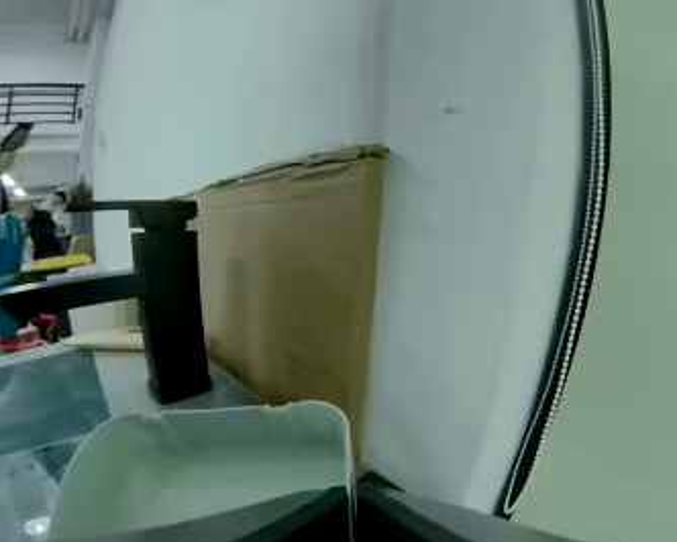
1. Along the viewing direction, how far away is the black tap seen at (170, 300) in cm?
24.7 cm
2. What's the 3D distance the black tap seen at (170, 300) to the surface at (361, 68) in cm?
25.1 cm
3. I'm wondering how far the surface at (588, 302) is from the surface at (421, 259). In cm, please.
22.6 cm
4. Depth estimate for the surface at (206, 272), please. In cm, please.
39.4 cm
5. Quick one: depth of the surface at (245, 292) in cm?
31.3 cm
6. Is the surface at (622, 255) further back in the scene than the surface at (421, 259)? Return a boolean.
True
